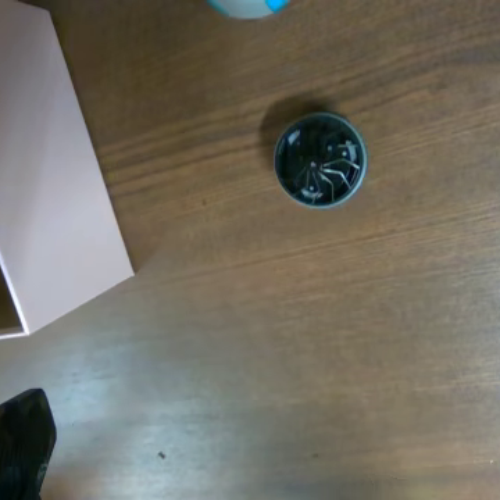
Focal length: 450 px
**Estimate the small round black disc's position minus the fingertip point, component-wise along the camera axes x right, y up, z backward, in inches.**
[1.1, 3.2, -6.3]

